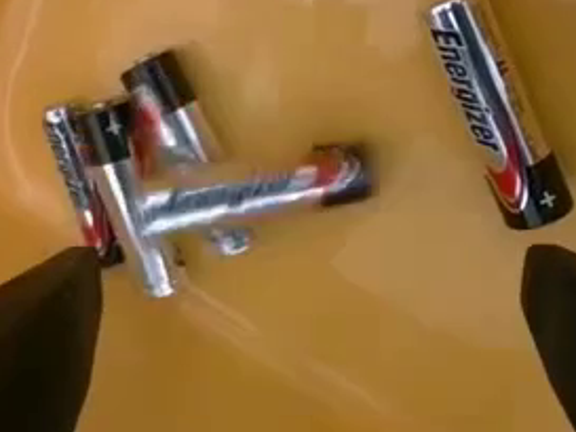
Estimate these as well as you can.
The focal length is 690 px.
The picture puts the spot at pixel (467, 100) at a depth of 5.6 inches.
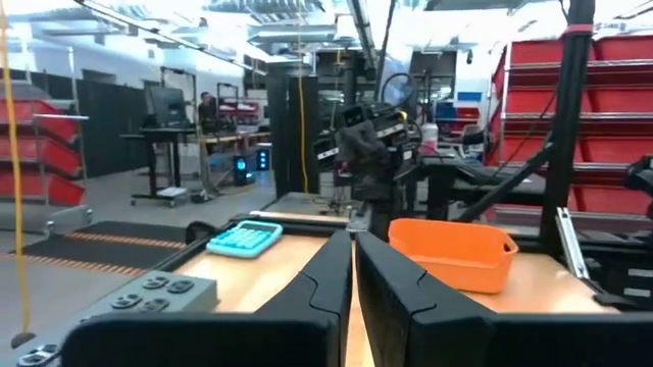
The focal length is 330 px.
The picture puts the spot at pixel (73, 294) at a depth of 88.0 inches.
